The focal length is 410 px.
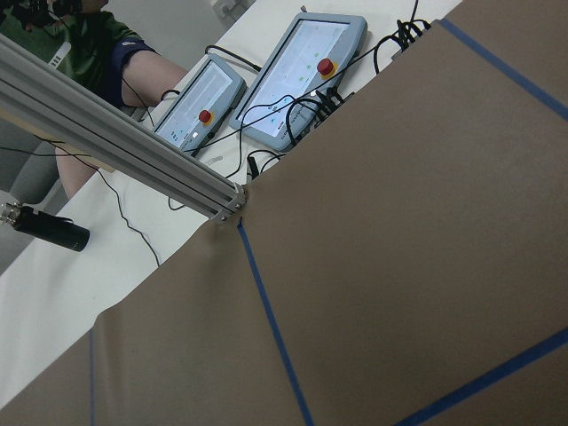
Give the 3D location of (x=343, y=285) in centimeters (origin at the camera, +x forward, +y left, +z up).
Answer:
(48.0, -6.9, -8.6)

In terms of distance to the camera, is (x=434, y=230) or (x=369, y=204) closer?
(x=434, y=230)

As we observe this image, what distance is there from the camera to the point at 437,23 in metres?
0.548

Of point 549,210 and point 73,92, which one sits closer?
point 549,210

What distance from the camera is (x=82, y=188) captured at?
4.483 ft

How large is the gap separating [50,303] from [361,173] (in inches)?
42.02

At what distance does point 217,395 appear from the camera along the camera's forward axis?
53.1cm

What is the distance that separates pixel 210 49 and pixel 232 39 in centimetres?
7.1

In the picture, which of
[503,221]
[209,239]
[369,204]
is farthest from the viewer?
[209,239]

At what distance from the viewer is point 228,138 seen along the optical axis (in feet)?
3.083

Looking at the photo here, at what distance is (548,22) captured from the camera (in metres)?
0.450

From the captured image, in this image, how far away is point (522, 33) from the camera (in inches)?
18.30

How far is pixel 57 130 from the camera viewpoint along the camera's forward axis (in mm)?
465

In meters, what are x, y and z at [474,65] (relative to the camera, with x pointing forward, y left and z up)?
(0.488, -0.225, 0.174)

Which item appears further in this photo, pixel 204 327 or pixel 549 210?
pixel 204 327

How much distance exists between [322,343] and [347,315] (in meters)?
0.043

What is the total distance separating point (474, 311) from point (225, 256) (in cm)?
36.3

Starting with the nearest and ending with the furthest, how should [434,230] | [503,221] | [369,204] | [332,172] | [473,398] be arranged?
1. [473,398]
2. [503,221]
3. [434,230]
4. [369,204]
5. [332,172]

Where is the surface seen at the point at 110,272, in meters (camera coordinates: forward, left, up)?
(1.044, 0.444, -0.154)

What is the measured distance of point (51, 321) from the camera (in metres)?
1.136

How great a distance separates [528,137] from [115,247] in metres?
0.970

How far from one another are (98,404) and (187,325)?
22.9 cm

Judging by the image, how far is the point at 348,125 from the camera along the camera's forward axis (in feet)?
1.887
